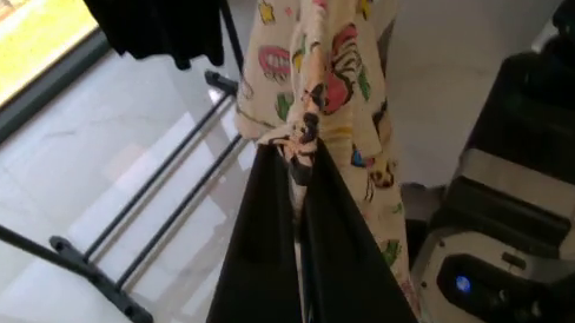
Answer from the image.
### What's the distance to the point at column 8, row 134 from the camera position?
Options: 49.0in | 489.4in | 105.6in | 227.3in
49.0in

### Distance of the point at column 0, row 272 from the lens?
Options: 40.4in | 72.3in
40.4in

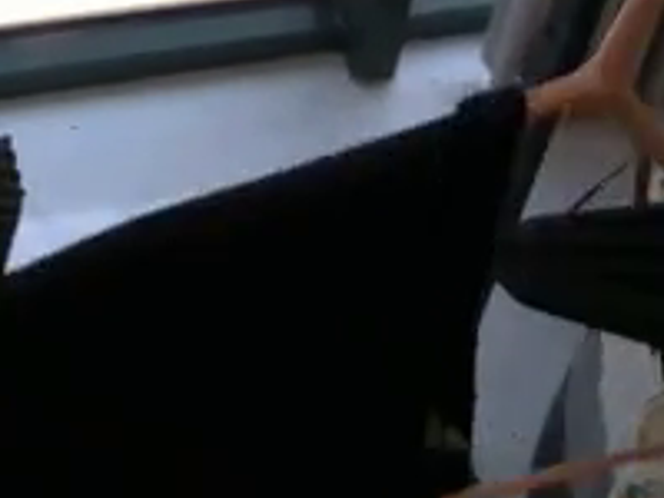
### What's the distance to the point at column 104, row 31 from the camera position?
Options: 29.1in | 53.0in
53.0in

### Distance of the point at column 71, row 167 from the lens?
Options: 101.2in | 50.4in
50.4in

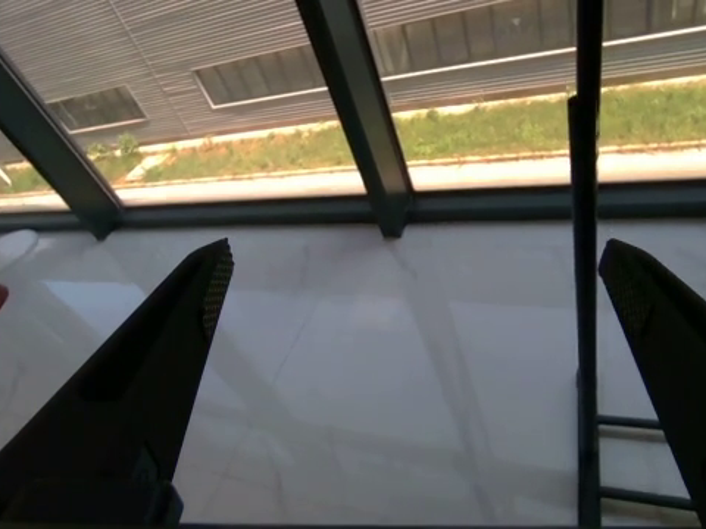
### What's the distance to the point at column 346, row 422 from the camera position?
Options: 29.0in | 16.4in
16.4in

### Distance of the point at column 633, row 165 from the lens?
Options: 5.5in | 13.1in | 8.5in | 20.1in
20.1in

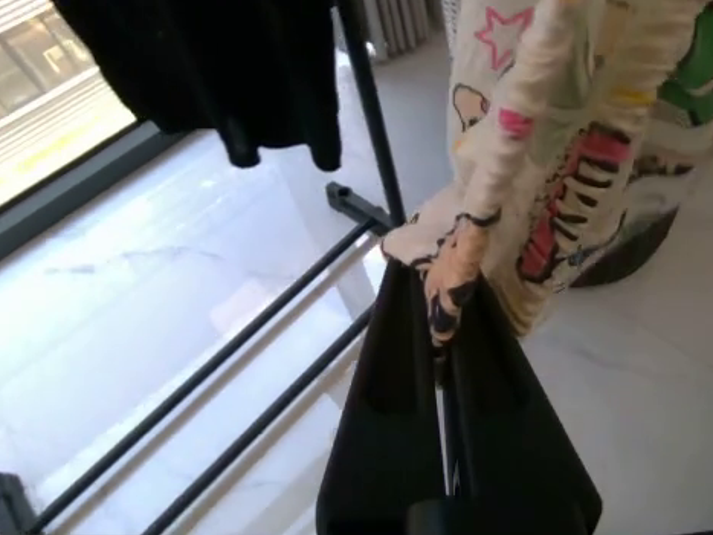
### What's the distance to the point at column 2, row 289 from the camera position?
Options: 39.7in | 146.0in | 76.1in
39.7in

### Distance of the point at column 596, row 428 from the lens?
Options: 6.6in | 12.9in | 25.3in
25.3in

